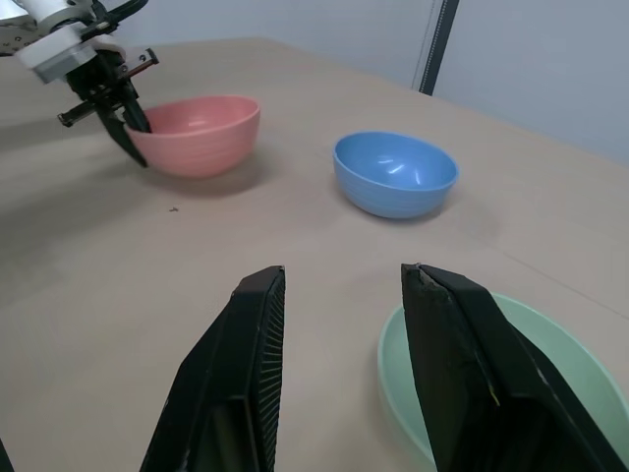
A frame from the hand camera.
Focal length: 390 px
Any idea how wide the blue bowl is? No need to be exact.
126 mm
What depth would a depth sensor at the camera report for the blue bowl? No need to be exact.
449 mm
